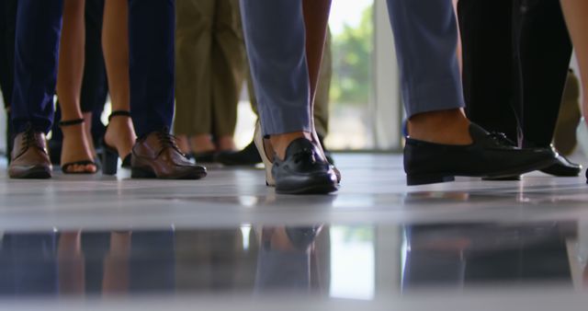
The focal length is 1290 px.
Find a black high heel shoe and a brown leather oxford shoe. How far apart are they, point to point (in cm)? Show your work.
Black high heel shoe: at (113, 152), depth ≈ 342.5 cm
Brown leather oxford shoe: at (162, 159), depth ≈ 306.1 cm
Gap across the image ≈ 16.7 cm
Depth gap = 342.5 - 306.1 = 36.4 cm
Distance = √(gap across the image² + depth gap²) = √(16.7² + 36.4²) = 40.0 cm
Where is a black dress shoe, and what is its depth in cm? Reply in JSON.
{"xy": [470, 158], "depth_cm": 229.5}
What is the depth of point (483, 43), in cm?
297.4
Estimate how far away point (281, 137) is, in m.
2.45
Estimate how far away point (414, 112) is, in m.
2.33
